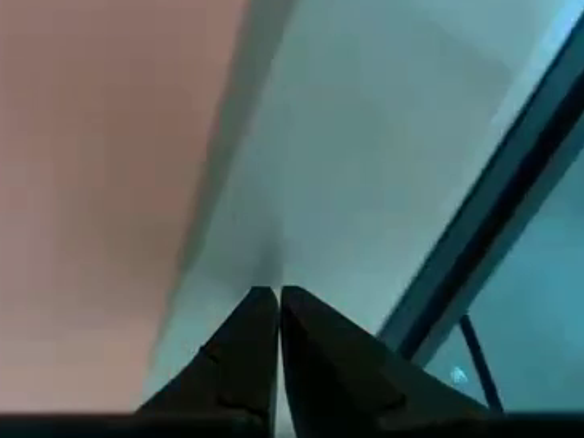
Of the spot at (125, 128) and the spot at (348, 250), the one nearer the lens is the spot at (125, 128).
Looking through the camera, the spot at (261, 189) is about 10.2 centimeters away.
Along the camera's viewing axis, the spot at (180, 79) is 8.5 centimeters out.
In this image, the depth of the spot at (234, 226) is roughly 10.4 centimeters.
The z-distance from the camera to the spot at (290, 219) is 10.7 centimeters.
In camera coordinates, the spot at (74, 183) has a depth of 9.0 centimeters.
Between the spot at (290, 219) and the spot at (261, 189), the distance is 1.0 centimeters.
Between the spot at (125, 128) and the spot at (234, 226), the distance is 3.0 centimeters.
